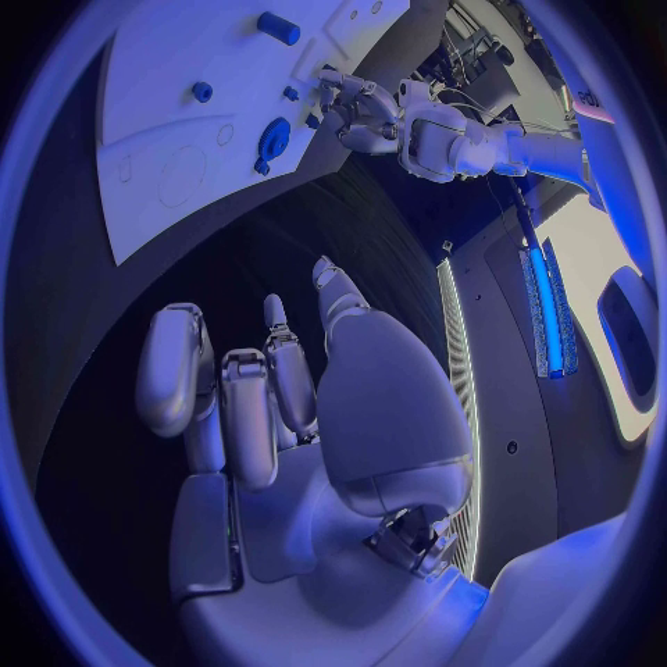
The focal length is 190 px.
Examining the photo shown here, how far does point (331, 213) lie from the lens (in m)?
1.211

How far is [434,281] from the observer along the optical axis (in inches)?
90.42

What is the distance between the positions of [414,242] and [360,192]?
106.3 centimetres

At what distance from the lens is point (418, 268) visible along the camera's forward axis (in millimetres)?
2035

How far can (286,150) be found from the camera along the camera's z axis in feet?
0.956

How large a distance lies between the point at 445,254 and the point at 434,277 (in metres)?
0.459

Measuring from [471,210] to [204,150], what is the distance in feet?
10.162

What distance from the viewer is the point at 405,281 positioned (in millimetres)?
1635

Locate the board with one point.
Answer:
(154,167)

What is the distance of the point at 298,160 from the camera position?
36.0 cm

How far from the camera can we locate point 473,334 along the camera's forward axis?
153.5 centimetres

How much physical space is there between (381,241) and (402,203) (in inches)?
46.16

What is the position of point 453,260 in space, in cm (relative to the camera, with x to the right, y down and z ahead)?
(185.9, -87.0, 234.8)

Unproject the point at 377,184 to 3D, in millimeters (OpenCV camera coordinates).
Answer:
(663, -1633, 2203)

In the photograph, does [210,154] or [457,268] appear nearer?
[210,154]

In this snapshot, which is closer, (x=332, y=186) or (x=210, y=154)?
(x=210, y=154)

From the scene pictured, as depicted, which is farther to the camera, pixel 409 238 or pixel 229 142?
pixel 409 238

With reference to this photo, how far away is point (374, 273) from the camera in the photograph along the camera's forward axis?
132.3cm
